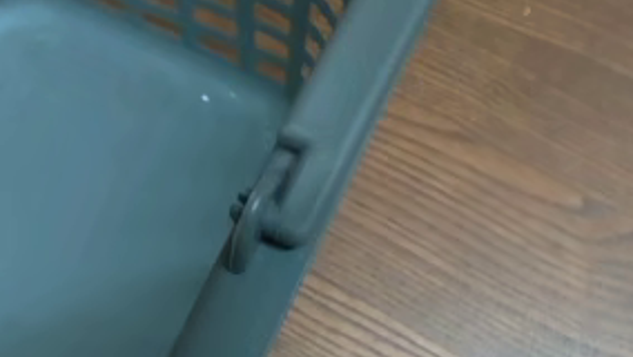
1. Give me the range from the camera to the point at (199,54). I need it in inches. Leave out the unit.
16.5
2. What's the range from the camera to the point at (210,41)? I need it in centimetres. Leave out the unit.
40.9
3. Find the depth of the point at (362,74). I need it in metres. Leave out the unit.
0.148
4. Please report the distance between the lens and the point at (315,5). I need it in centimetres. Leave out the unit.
33.7
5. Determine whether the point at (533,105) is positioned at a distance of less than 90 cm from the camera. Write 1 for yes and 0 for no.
1
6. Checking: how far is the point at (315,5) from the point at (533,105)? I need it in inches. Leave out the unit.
7.2
